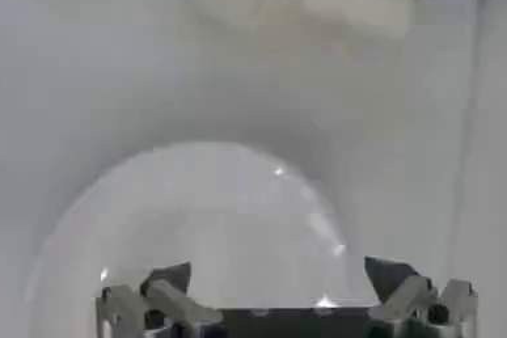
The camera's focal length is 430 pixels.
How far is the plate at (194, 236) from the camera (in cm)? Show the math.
Real span ≈ 29.2 cm
Edges: (24, 310), (325, 204)
Span in the image = sqrt((325 - 24)^2 + (310 - 204)^2) = 319 px
Depth = focal length * real span / span in the image = 430 * 29.2 / 319 = 39.4 cm
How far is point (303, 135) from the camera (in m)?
0.465
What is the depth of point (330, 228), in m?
0.459
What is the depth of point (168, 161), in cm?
39.2
